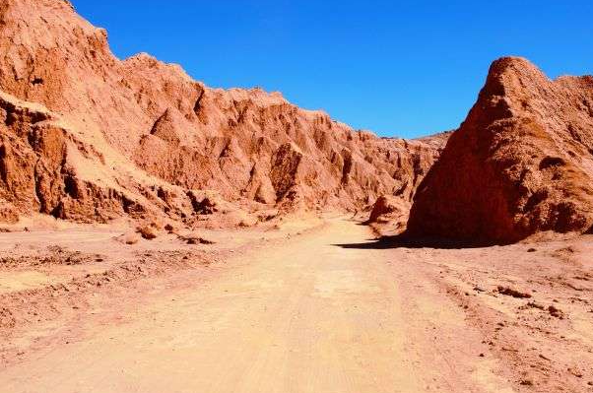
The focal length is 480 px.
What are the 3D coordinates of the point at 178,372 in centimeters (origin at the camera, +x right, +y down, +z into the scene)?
(-136, 204, 574)

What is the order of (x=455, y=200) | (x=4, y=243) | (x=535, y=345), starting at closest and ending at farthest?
(x=535, y=345) < (x=4, y=243) < (x=455, y=200)

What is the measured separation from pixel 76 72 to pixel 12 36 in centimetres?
561

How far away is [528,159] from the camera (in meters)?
20.2

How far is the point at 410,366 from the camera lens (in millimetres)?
5902

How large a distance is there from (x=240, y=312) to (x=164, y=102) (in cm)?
4819

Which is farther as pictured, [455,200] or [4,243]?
[455,200]

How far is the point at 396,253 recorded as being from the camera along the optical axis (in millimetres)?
18710

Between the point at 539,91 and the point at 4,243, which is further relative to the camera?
the point at 539,91

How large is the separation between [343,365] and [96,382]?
2.80 meters

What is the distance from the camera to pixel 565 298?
9921 millimetres

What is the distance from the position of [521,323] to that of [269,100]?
240ft

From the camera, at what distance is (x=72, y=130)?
31.6 metres

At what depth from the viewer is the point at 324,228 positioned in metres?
37.4

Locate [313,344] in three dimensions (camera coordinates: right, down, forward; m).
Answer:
(0.25, 2.05, 6.80)

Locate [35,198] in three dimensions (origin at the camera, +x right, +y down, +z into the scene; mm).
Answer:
(-15032, 87, 28492)

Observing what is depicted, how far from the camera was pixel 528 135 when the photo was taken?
21.3 meters

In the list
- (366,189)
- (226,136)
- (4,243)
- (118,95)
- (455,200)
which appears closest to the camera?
(4,243)

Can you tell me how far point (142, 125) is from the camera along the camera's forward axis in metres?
47.9

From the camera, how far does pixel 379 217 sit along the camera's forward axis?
40.8 metres

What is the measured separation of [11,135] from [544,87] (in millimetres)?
30257

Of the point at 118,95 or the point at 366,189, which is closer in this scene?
the point at 118,95

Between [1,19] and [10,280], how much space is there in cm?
3054
